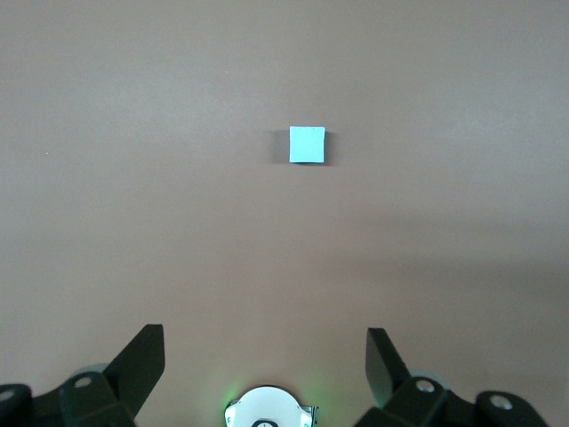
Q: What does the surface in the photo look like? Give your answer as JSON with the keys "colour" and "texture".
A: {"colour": "greyish beige", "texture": "plain and smooth"}
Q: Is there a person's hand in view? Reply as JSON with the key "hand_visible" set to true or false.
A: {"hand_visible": false}
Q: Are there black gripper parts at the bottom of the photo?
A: Yes, on both sides.
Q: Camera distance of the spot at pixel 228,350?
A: 0.728 m
